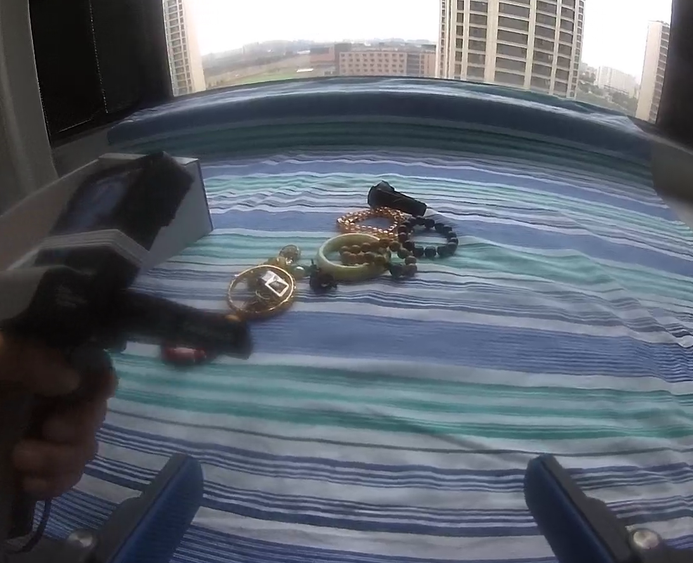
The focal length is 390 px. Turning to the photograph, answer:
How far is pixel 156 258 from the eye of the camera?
0.41 m

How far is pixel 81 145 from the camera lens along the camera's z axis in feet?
2.55

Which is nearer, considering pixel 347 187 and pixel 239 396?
pixel 239 396

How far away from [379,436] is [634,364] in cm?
23.7

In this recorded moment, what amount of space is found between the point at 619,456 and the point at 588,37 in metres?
0.96

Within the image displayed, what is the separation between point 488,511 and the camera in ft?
0.60

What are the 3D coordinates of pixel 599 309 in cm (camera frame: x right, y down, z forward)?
(25.1, 2.0, 32.9)

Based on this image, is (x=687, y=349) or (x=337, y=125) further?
(x=337, y=125)

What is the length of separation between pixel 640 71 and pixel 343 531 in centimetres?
114.7

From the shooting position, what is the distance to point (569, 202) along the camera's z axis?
1.795ft

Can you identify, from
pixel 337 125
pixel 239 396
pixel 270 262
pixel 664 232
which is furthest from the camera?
pixel 337 125

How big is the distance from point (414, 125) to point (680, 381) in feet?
2.08

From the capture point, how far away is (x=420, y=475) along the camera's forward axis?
208mm

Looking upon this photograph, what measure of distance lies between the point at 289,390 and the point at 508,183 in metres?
0.52

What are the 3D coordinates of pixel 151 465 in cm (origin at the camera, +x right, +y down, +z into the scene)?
(-13.3, 11.7, 21.5)

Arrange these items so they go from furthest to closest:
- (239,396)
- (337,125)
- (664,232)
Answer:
1. (337,125)
2. (664,232)
3. (239,396)

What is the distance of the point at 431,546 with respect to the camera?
17.0 cm

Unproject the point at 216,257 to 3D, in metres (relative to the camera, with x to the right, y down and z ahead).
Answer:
(-0.146, -0.029, 0.424)

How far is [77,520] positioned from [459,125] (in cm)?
80.6

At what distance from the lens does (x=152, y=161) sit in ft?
0.60

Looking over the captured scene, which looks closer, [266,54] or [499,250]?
[499,250]

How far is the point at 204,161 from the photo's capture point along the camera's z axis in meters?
0.75

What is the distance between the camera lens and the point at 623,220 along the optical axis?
19.89 inches
